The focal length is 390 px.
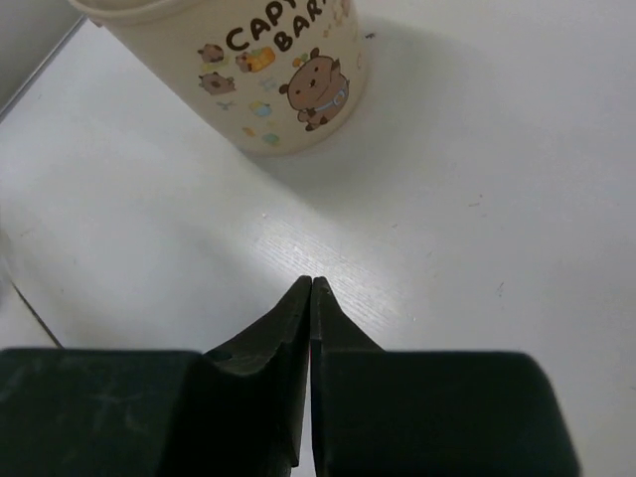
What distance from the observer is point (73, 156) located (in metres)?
0.606

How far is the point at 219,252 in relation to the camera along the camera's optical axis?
1.506ft

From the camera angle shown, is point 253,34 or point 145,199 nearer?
point 253,34

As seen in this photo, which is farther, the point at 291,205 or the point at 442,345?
the point at 291,205

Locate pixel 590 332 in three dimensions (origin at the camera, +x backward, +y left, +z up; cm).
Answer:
(-31.7, -21.7, -8.0)

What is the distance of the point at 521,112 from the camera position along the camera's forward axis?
0.399m

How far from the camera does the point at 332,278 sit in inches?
15.91

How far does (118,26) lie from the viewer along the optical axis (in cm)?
29.1

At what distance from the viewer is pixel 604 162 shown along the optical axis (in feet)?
1.172

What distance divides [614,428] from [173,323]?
1.396 feet

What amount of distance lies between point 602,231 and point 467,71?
222 mm

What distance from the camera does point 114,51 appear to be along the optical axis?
668 millimetres

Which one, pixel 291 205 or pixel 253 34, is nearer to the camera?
pixel 253 34

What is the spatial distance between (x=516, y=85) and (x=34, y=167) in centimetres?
71.5

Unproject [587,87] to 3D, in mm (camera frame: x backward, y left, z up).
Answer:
(-386, -261, 148)

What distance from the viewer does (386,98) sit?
45.7 cm

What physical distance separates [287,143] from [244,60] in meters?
0.130

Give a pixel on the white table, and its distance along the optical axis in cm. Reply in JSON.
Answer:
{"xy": [477, 199], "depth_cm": 38.4}
